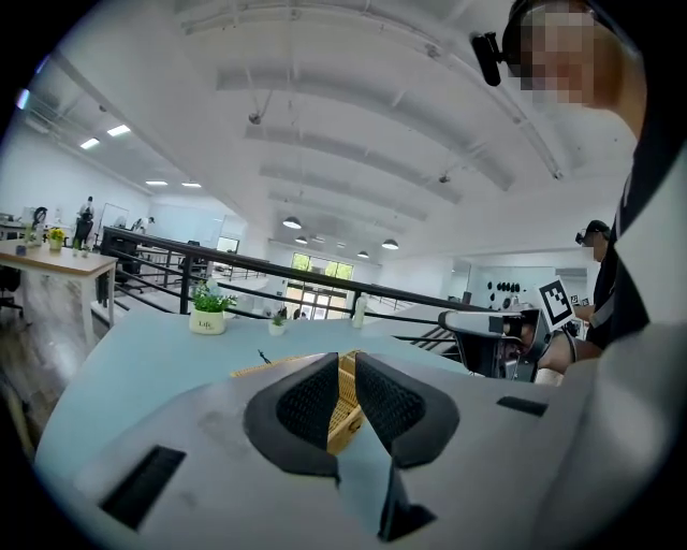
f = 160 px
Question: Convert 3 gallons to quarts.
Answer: 3 gallons is 12 quarts.

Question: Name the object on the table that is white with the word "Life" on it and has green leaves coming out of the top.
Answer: A potted plant

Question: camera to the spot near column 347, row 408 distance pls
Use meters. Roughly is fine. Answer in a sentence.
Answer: Looking through the camera, the spot near column 347, row 408 is about 0.3 m away.

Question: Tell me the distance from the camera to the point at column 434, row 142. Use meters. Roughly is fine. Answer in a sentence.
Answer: The point at column 434, row 142 has a depth from the camera of 2.4 m.

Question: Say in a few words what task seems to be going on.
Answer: Handling a wicker basket on a table

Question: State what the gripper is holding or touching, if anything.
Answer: The gripper seems to be at the edge of a woven wicker basket, though it's hard to tell whether it has a grip on it.

